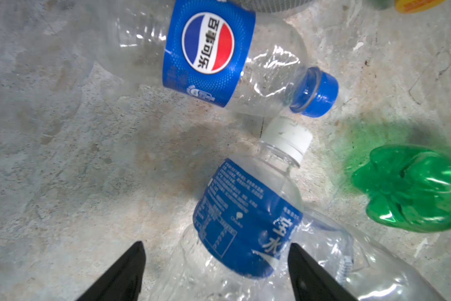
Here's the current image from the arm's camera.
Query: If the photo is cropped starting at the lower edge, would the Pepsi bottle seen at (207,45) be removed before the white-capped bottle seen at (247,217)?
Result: no
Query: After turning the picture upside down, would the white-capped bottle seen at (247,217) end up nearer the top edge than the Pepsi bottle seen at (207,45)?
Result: yes
